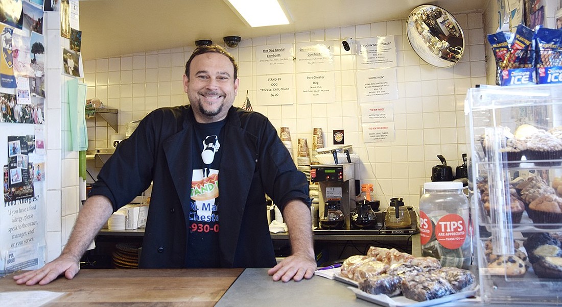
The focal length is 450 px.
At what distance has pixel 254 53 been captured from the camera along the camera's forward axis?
12.3 feet

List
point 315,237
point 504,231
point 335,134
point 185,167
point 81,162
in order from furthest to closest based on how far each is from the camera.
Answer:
point 335,134 → point 315,237 → point 81,162 → point 185,167 → point 504,231

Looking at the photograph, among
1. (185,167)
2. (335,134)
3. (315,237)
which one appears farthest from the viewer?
(335,134)

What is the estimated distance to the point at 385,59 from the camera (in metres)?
3.48

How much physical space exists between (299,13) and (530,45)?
7.36ft

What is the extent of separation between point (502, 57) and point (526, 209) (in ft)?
1.29

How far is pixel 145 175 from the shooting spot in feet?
6.11

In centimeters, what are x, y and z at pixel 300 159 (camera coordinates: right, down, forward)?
(15, 5, 352)

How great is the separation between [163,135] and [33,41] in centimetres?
73

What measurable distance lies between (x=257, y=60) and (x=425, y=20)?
136 centimetres

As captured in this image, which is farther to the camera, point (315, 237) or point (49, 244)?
point (315, 237)

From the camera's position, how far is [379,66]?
11.5ft

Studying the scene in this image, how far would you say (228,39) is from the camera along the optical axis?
3.72 m

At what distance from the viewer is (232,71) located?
1974mm

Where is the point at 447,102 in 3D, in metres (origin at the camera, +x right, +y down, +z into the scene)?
(1.24, -0.38, 3.37)

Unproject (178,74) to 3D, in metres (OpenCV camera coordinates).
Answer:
(-0.90, -0.69, 3.94)

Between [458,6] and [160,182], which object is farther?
[458,6]

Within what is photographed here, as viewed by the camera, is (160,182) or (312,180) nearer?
(160,182)

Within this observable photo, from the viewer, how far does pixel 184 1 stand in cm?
293

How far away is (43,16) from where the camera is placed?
206 cm

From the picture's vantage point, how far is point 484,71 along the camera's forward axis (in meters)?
3.29

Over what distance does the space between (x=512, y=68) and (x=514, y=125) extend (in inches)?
5.9

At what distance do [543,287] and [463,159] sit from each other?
238cm
